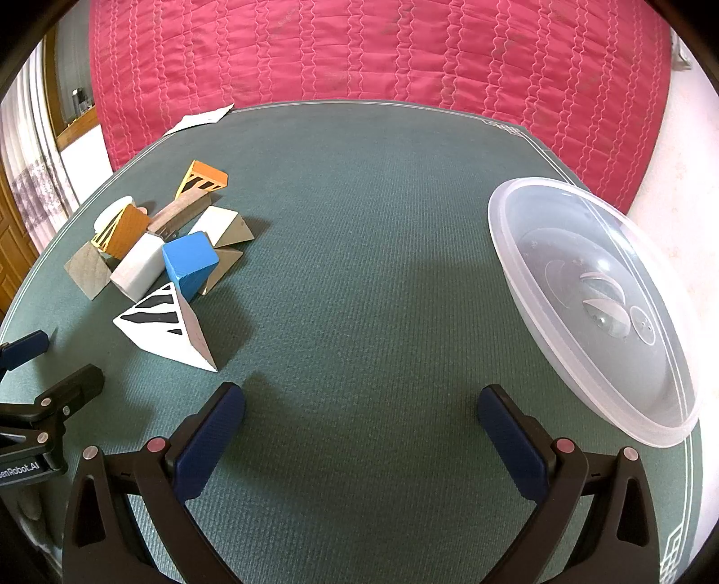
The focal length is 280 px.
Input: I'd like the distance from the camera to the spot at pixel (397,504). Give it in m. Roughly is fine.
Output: 0.08 m.
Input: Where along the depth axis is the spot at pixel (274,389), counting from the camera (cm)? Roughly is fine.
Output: 11 cm.
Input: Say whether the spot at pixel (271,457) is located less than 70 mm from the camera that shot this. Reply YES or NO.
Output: NO.
